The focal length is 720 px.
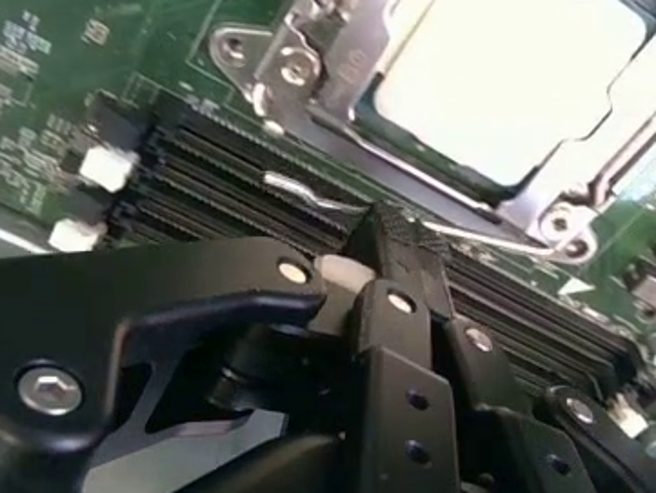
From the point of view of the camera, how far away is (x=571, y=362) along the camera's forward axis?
19.4 cm

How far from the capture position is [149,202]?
166mm

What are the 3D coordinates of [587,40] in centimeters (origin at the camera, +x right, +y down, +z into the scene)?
(5.0, -3.9, 14.0)

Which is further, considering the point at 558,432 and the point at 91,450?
the point at 558,432

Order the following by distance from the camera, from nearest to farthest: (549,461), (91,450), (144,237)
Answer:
(91,450) < (549,461) < (144,237)

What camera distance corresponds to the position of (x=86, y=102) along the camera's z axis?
0.521 feet

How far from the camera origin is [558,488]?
0.09 metres

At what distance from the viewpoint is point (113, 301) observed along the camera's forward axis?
0.09m

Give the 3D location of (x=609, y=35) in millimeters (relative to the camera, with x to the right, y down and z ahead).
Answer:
(54, -40, 139)

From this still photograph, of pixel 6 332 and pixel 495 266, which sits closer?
pixel 6 332

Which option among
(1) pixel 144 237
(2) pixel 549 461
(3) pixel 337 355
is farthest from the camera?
(1) pixel 144 237

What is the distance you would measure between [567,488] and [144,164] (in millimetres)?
109

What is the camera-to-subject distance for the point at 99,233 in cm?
16.0

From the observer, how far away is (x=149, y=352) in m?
0.09

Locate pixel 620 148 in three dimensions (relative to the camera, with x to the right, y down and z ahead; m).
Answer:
(0.063, -0.021, 0.156)

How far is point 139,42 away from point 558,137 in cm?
8.9

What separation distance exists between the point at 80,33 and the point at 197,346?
7.9cm

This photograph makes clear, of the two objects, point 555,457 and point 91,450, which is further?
point 555,457

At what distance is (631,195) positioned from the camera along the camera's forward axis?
168 millimetres

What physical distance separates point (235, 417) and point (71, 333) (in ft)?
0.12

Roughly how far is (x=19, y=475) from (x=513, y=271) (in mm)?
139

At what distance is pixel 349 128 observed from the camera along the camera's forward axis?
154mm

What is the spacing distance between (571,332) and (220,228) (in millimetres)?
95
